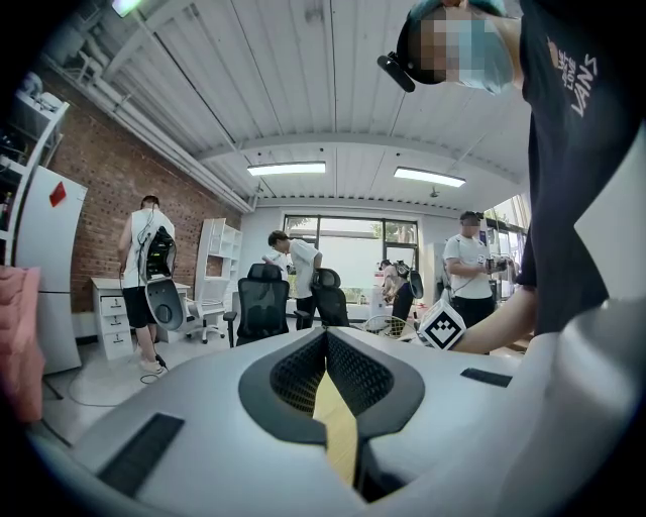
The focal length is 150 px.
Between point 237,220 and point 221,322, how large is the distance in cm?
261.2

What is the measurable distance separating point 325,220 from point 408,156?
8.195ft

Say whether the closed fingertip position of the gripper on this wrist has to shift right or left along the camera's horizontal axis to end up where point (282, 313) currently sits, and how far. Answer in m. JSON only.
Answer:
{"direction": "left", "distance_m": 0.432}

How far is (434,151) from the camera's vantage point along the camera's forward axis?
65.29 inches

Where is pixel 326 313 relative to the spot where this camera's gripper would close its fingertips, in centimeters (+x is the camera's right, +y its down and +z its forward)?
(1.4, 45.1, 116.4)

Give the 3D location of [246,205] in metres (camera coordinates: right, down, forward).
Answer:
(-1.879, -1.219, 3.389)

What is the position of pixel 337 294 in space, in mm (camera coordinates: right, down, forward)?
(105, 300, 1153)

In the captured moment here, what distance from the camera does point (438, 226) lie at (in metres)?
3.610

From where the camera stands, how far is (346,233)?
3962 millimetres

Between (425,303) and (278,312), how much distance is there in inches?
141.05

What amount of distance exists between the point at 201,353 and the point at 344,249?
3519 millimetres

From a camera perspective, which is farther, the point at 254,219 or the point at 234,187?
the point at 254,219

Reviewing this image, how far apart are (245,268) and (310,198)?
2451 millimetres

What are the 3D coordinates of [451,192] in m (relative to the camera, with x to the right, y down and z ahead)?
(2.941, -1.458, 2.766)

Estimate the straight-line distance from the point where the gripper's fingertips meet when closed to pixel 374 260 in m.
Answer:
3.923

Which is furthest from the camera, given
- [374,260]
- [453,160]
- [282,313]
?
[374,260]

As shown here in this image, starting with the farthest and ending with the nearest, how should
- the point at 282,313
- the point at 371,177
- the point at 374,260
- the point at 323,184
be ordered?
1. the point at 374,260
2. the point at 323,184
3. the point at 371,177
4. the point at 282,313

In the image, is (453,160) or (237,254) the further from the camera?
(237,254)

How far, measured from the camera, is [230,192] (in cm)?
274.4

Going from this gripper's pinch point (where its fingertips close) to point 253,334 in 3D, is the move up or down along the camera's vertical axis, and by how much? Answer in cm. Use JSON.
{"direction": "down", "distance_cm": 70.0}

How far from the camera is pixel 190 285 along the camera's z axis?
230.3cm

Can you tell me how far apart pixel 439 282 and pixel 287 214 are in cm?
420.6

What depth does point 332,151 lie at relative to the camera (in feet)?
7.268

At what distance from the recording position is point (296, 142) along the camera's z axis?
1801 millimetres

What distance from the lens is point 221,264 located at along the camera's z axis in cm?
312.7

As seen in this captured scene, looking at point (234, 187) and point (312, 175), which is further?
point (234, 187)

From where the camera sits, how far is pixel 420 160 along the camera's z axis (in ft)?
6.856
